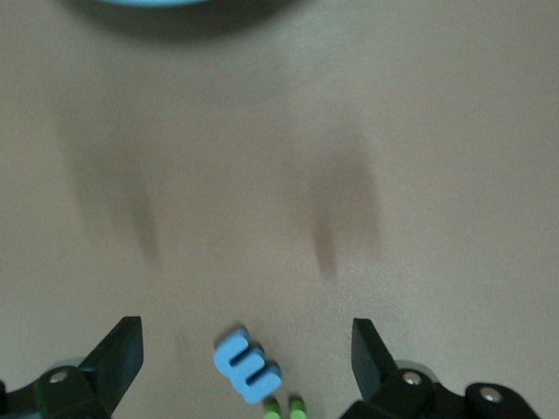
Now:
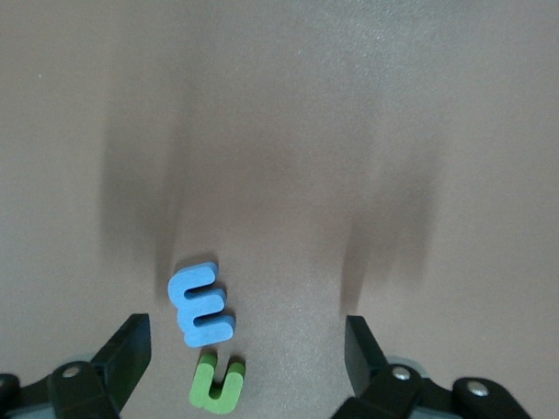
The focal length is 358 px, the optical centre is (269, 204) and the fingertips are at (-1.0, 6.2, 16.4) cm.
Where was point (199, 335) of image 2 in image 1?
[255, 392]
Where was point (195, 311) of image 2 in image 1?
[243, 374]
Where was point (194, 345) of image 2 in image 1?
[254, 401]
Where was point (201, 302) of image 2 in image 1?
[246, 365]
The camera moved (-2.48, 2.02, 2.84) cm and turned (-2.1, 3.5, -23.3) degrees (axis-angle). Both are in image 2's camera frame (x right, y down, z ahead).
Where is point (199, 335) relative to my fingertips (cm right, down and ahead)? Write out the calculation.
In image 1: (255, 392)
Lens distortion: small
With the camera's turn undone = (255, 392) rotated by (2.1, -3.5, 23.3) degrees = (164, 353)
Parallax in x = 164 - 199 = -35 px
Pixels from centre = 164 - 269 = -105 px
Depth = (focal length * move right - pixels from centre * move ahead) / parallax = (358 * (-2.48) - (-105) * 2.84) / (-35) = (-887.84 - (-298.2)) / (-35) = -589.64 / (-35) = 16.8 cm
Right of the camera = (x - centre x) * depth / focal length = (199 - 269) * 16.8 / 358 = -3.3 cm
Down from the camera = (y - centre y) * depth / focal length = (335 - 204) * 16.8 / 358 = 6.1 cm
From the fingertips = (right, down, depth) - fingertips = (-3.3, 6.1, 16.8) - (-1.0, 6.2, 16.4) = (-2.3, -0.1, 0.4) cm
Between the fingers? maybe
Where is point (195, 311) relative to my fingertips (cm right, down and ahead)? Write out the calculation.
In image 1: (243, 374)
Lens distortion: small
With the camera's turn undone = (243, 374) rotated by (2.1, -3.5, 23.3) degrees = (160, 332)
Parallax in x = 160 - 195 = -35 px
Pixels from centre = 160 - 269 = -109 px
Depth = (focal length * move right - pixels from centre * move ahead) / parallax = (358 * (-2.48) - (-109) * 2.84) / (-35) = (-887.84 - (-309.56)) / (-35) = -578.28 / (-35) = 16.5 cm
Right of the camera = (x - centre x) * depth / focal length = (195 - 269) * 16.5 / 358 = -3.4 cm
Down from the camera = (y - centre y) * depth / focal length = (311 - 204) * 16.5 / 358 = 4.9 cm
From the fingertips = (right, down, depth) - fingertips = (-3.4, 4.9, 16.5) - (-1.0, 6.2, 16.4) = (-2.4, -1.3, 0.1) cm
Between the fingers? maybe
